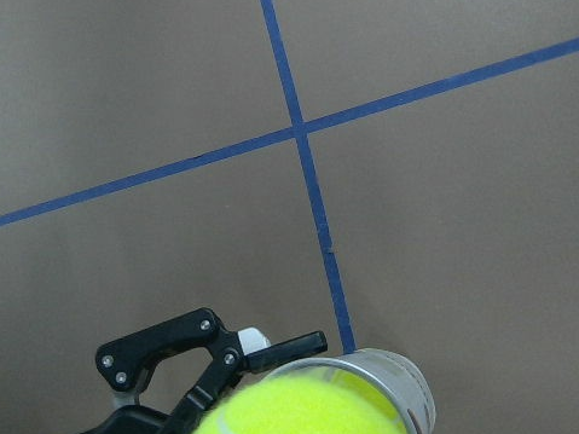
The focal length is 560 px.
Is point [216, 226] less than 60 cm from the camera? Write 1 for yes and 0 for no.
1

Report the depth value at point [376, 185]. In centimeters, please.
44.6 cm

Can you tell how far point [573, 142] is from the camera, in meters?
0.414 m

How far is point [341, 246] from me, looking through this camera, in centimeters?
44.8 cm

